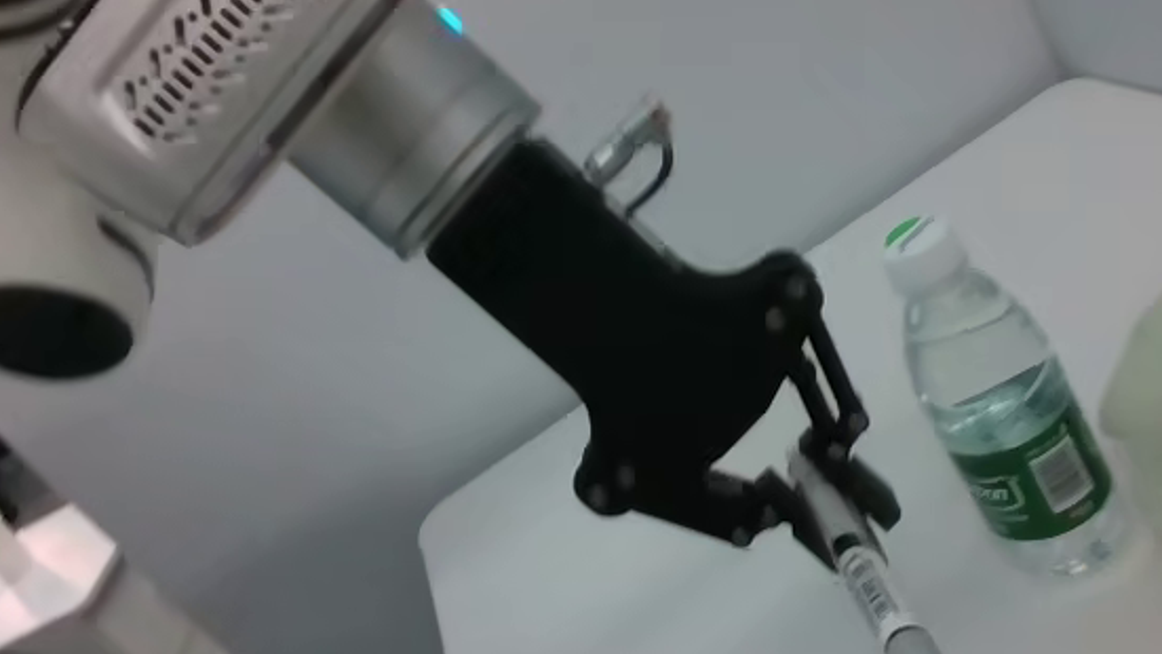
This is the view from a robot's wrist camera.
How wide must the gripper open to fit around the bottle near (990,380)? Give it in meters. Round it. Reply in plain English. From the image, the width of the bottle near (990,380) is estimated at 0.06 m.
